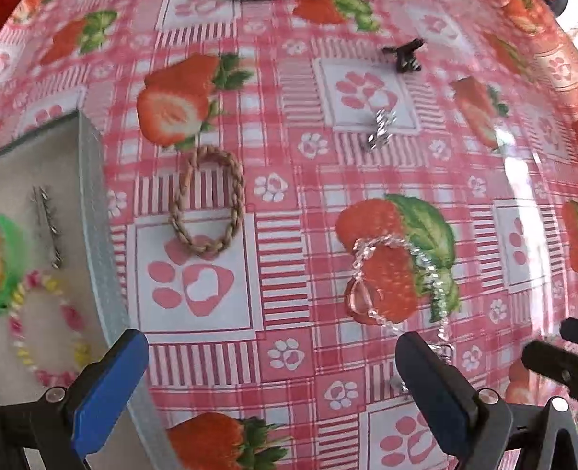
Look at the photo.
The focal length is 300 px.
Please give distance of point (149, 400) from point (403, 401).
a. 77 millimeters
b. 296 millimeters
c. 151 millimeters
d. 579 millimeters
c
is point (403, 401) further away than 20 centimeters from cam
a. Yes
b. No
b
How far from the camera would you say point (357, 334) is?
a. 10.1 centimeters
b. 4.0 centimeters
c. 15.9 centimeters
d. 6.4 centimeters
c
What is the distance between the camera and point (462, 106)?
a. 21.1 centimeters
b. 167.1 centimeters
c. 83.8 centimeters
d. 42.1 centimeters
a
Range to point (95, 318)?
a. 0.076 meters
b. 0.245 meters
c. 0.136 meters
c
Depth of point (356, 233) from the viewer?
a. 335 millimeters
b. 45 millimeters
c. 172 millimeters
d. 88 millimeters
c
